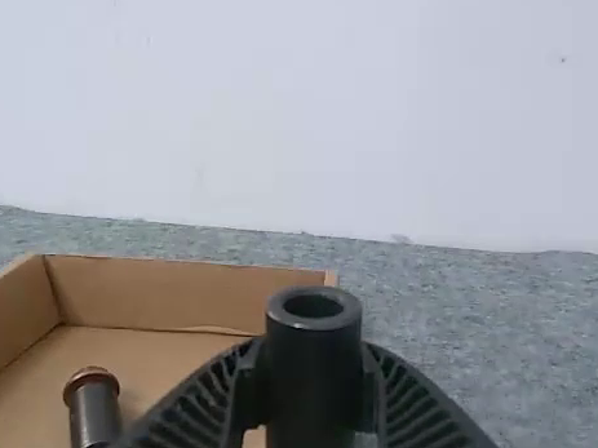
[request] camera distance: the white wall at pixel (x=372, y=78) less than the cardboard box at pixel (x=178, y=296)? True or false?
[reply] false
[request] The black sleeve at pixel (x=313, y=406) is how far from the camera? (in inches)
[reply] Roughly 4.4 in.
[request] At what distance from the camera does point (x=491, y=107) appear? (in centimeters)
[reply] Maybe 36.6 cm.
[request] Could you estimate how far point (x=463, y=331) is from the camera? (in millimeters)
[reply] That's 298 mm.
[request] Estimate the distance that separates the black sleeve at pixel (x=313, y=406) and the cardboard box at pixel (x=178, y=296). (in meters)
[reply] They're about 0.195 m apart.
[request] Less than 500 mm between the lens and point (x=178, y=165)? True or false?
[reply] true
